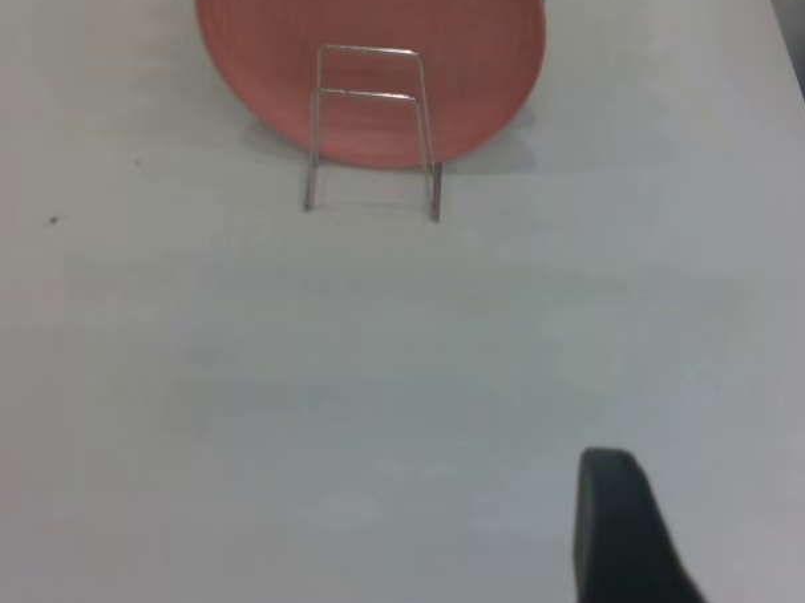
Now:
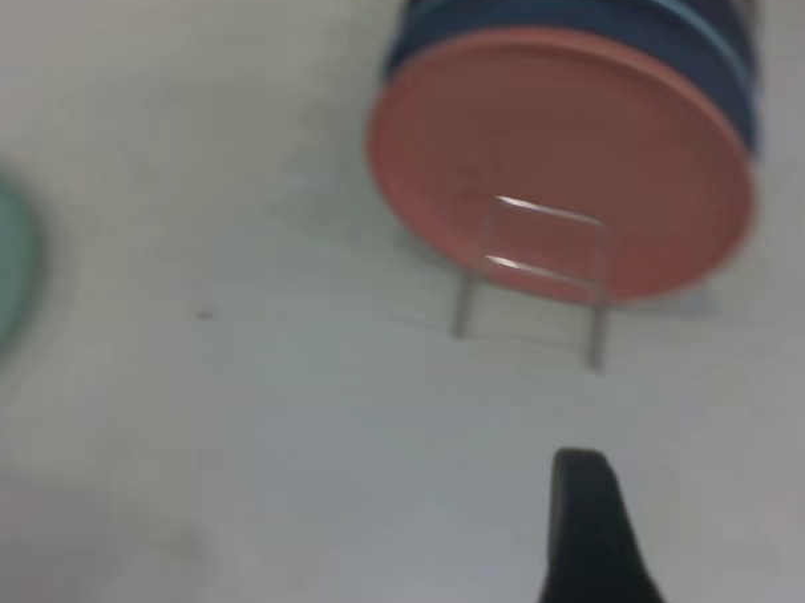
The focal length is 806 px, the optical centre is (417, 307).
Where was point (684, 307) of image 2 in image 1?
[507, 165]
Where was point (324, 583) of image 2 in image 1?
[200, 430]
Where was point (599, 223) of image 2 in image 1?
[420, 85]
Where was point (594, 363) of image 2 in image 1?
[434, 216]
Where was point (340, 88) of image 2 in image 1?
[172, 22]
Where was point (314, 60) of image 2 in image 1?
[144, 2]
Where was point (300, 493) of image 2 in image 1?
[168, 358]
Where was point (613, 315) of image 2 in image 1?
[446, 176]
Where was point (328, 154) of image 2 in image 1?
[166, 75]
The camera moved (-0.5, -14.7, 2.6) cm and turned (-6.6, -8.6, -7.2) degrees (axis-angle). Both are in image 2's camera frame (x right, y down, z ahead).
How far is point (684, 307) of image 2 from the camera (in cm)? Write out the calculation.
Same point in image 1: (507, 165)
Lens distortion: small
Corrected for the turn = (507, 165) rotated by (6.6, 8.6, 7.2) degrees = (661, 82)
Parallax in y = 82 − 307 = -225 px
Pixels from centre = 82 − 307 = -225 px
Depth = (focal length × move down − pixels from centre × move ahead) / parallax = (806 × (-14.7) − (-225) × 2.6) / (-225) = (-11848.2 − (-585)) / (-225) = -11263.2 / (-225) = 50.1 cm
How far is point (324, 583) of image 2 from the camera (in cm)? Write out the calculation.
Same point in image 1: (200, 430)
Lens distortion: small
Corrected for the turn = (200, 430) rotated by (6.6, 8.6, 7.2) degrees = (319, 315)
Parallax in y = 315 − 583 = -268 px
Pixels from centre = 315 − 307 = 8 px
Depth = (focal length × move down − pixels from centre × move ahead) / parallax = (806 × (-14.7) − 8 × 2.6) / (-268) = (-11848.2 − 20.8) / (-268) = -11869 / (-268) = 44.3 cm
